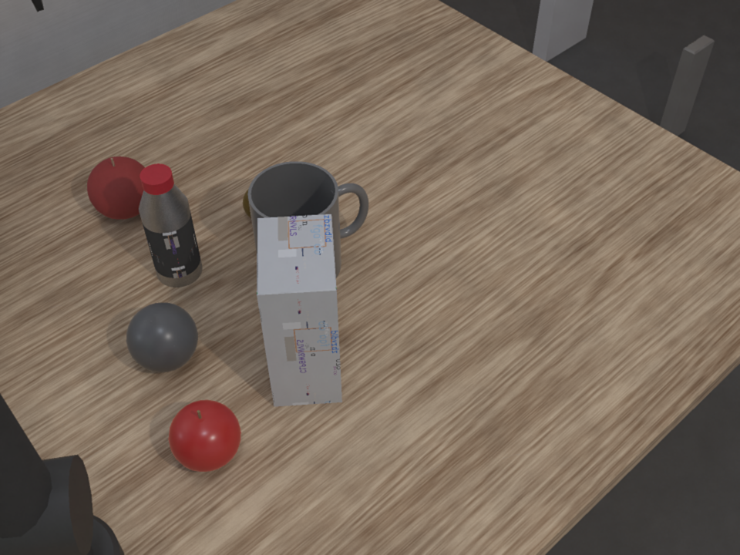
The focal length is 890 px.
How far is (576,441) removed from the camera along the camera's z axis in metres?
0.812

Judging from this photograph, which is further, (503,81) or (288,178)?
(503,81)

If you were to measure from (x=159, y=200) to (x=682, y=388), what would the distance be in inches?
20.85

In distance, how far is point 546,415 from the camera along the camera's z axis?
83.0cm

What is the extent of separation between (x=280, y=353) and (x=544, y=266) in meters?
0.327

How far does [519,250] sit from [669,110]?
5.163 ft

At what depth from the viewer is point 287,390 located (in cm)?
81.8

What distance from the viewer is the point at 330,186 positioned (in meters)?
0.900

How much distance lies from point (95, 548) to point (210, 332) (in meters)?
0.252

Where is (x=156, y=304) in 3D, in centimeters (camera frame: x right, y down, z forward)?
(-20.0, 2.6, 83.8)

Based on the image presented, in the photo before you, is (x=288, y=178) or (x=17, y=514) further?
(x=288, y=178)

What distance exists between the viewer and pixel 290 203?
3.096 feet

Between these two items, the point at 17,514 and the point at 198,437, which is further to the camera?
the point at 198,437

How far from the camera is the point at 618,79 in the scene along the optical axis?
2.618 meters

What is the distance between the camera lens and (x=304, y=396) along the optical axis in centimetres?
82.8

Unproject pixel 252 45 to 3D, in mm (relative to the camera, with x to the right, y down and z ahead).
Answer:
(-161, -317, 1221)

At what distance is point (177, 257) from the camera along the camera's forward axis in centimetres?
90.2
